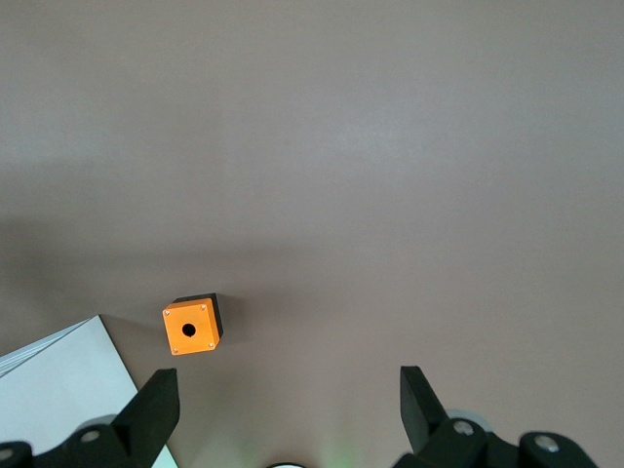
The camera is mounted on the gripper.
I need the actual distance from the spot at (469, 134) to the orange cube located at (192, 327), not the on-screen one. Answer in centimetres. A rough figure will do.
roughly 55 centimetres

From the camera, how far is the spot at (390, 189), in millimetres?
roughly 630 millimetres

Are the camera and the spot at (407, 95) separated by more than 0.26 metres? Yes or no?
yes

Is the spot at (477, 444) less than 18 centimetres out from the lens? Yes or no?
yes

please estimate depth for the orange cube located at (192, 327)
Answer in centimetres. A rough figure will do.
roughly 61 centimetres

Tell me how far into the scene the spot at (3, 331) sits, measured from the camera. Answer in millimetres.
roughly 661 millimetres

